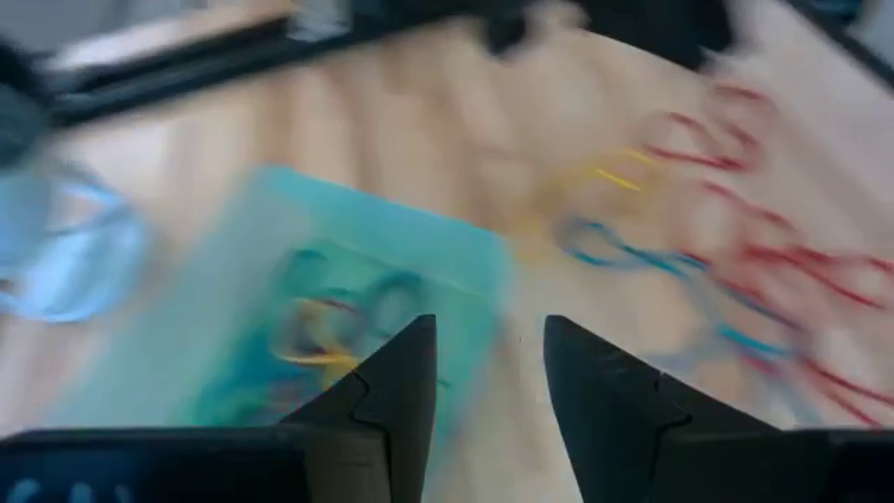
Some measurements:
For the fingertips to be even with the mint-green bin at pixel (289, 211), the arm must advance 0.23 m.
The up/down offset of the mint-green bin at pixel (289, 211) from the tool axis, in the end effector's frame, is 0.03 m down.
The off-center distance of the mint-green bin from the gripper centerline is 0.13 m left.
